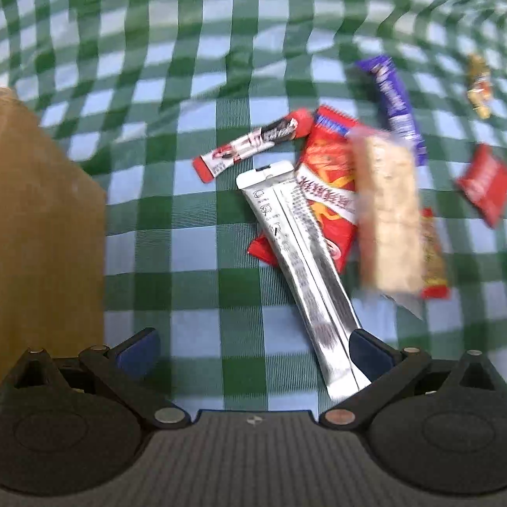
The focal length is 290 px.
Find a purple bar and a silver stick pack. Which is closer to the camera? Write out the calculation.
Purple bar: at (395, 101), depth ≈ 20.0 cm
Silver stick pack: at (303, 273), depth ≈ 17.8 cm
Comparison: 17.8 < 20.0
Closer: silver stick pack
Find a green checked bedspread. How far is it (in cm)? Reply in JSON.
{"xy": [194, 242], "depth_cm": 20.0}
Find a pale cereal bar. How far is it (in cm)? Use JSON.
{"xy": [387, 211], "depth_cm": 17.0}
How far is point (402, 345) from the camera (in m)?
0.179
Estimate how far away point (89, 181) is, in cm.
18.3
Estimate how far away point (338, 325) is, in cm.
17.4
